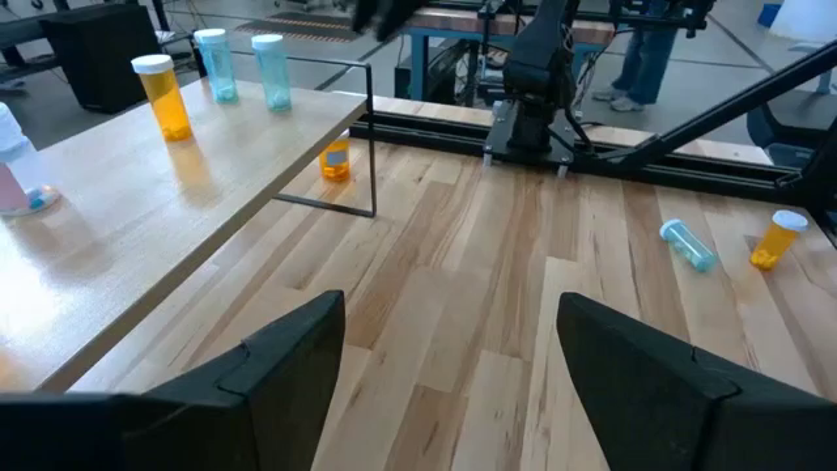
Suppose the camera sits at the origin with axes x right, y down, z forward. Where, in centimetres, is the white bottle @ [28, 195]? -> (-24.3, -2.7, 25.9)
